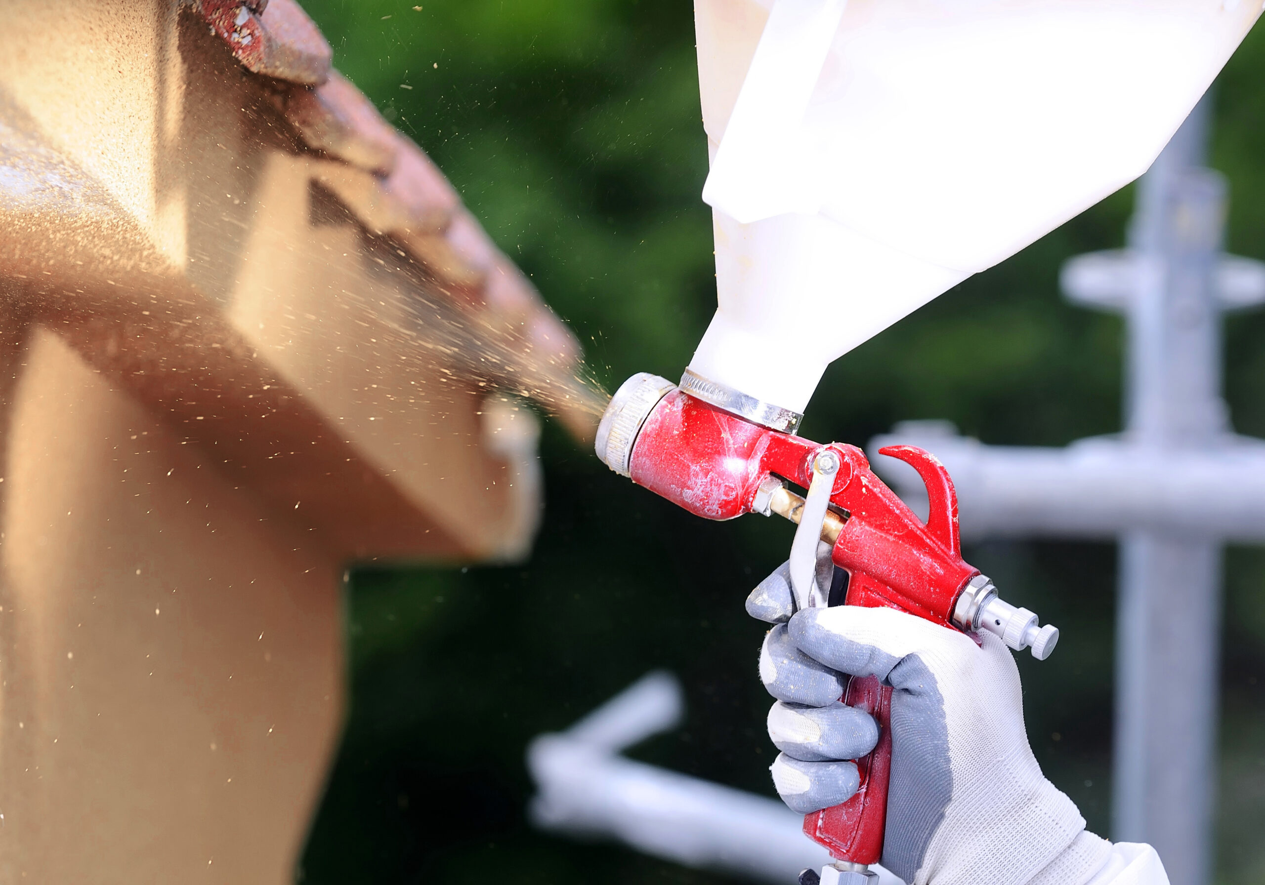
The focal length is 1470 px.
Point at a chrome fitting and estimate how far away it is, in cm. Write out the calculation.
Location: (740, 403)
Endpoints: (681, 380), (798, 426)
Apparent span = sqrt((798 - 681)^2 + (426 - 380)^2) = 126 px
True span: about 4.9 cm
Distance from the camera = focal length * true span / apparent span = 1470 * 4.9 / 126 = 57.2 cm
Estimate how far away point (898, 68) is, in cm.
52.0
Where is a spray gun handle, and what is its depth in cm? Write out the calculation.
Location: (873, 697)
Endpoints: (843, 860), (930, 454)
Apparent span = sqrt((930 - 843)^2 + (860 - 454)^2) = 415 px
True span: about 16.9 cm
Distance from the camera = focal length * true span / apparent span = 1470 * 16.9 / 415 = 59.9 cm
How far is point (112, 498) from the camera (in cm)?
64.5
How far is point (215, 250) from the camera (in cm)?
61.1
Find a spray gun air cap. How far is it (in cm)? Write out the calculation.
Location: (628, 419)
Endpoints: (605, 464), (652, 375)
Apparent span = sqrt((652 - 605)^2 + (464 - 375)^2) = 101 px
True span: about 4.1 cm
Distance from the camera = focal length * true span / apparent span = 1470 * 4.1 / 101 = 59.7 cm
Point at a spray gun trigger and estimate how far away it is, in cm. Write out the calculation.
Location: (812, 531)
Endpoints: (801, 610), (825, 448)
Apparent span = sqrt((825 - 801)^2 + (610 - 448)^2) = 164 px
True span: about 6.4 cm
Distance from the camera = focal length * true span / apparent span = 1470 * 6.4 / 164 = 57.4 cm
